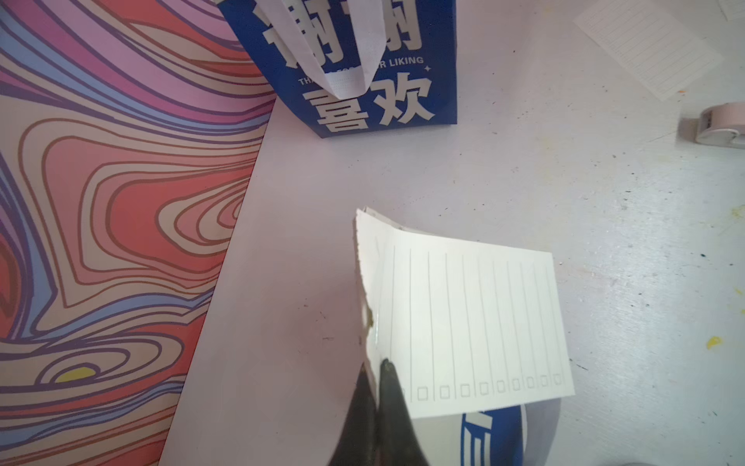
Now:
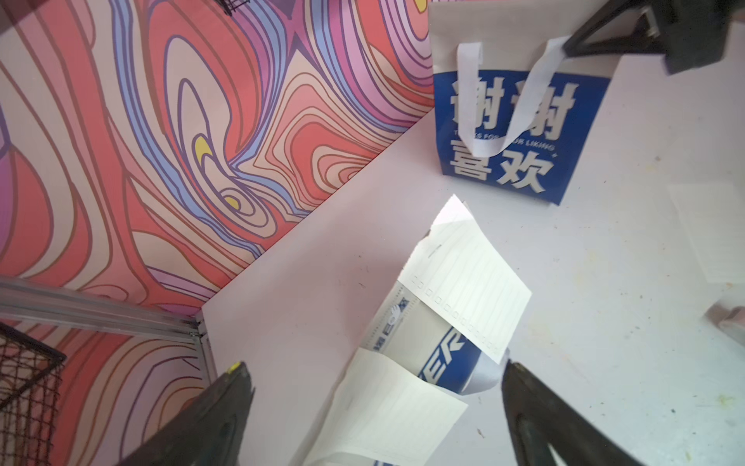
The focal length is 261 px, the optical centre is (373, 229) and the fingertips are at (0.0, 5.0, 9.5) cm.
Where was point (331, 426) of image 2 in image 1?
out of view
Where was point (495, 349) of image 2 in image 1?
[555, 379]
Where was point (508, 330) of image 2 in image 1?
[555, 330]
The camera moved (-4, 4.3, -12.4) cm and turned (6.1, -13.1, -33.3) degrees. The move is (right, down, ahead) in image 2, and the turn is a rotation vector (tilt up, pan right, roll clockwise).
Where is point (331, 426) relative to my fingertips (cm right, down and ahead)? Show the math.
Same point in image 1: out of view, so can't triangulate
Depth by eye ≈ 18.1 cm
Right of the camera ≈ -3.0 cm
Down from the camera ≈ 12.9 cm
From the fingertips = (right, down, depth) − fingertips = (-3.0, 12.9, 18.1) − (0.0, 5.0, 9.5) = (-3.0, 7.9, 8.6) cm
Between the fingers? no
